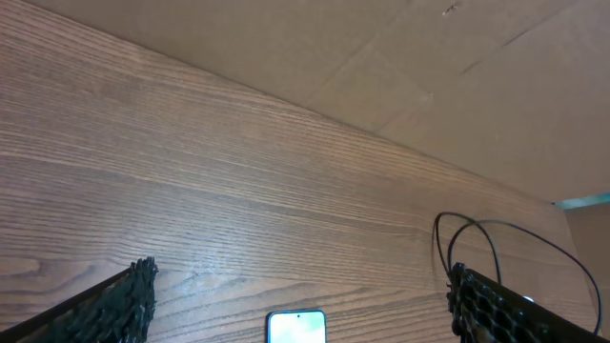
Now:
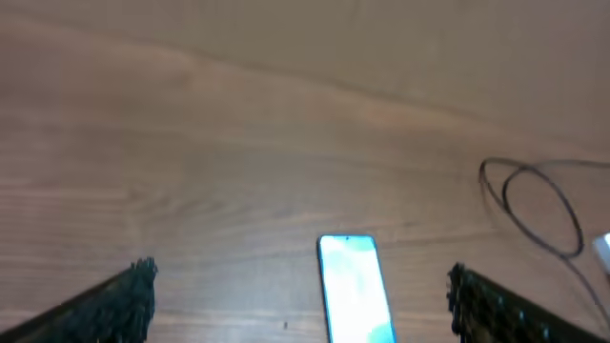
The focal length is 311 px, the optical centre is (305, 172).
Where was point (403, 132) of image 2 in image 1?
[372, 180]
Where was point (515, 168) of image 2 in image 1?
[464, 222]
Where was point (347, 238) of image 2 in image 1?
[298, 316]
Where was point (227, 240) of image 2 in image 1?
[168, 322]
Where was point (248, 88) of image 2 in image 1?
[213, 112]
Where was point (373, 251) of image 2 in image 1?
[322, 328]
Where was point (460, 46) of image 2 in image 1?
[449, 104]
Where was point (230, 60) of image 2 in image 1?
[195, 69]
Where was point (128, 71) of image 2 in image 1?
[54, 75]
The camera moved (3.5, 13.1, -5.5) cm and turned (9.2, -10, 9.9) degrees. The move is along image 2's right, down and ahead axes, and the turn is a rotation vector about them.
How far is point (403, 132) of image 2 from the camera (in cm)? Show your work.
Match in image 1: (372, 180)
Lens distortion: small
Without the rotation = (372, 180) rotated by (-9.2, 10, -9.9) degrees = (438, 215)
Parallax in y = 215 − 132 = 83 px
Pixels from centre = 215 − 172 = 43 px
Depth = (focal length × move down − pixels from centre × move ahead) / parallax = (311 × 13.1 − 43 × (-5.5)) / 83 = (4074.1 − (-236.5)) / 83 = 4310.6 / 83 = 51.9 cm
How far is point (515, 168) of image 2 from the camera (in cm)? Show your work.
Match in image 1: (464, 222)
Lens distortion: small
Without the rotation = (464, 222) rotated by (-9.2, 10, -9.9) degrees = (560, 246)
Parallax in y = 246 − 168 = 78 px
Pixels from centre = 246 − 172 = 74 px
Depth = (focal length × move down − pixels from centre × move ahead) / parallax = (311 × 13.1 − 74 × (-5.5)) / 78 = (4074.1 − (-407)) / 78 = 4481.1 / 78 = 57.5 cm
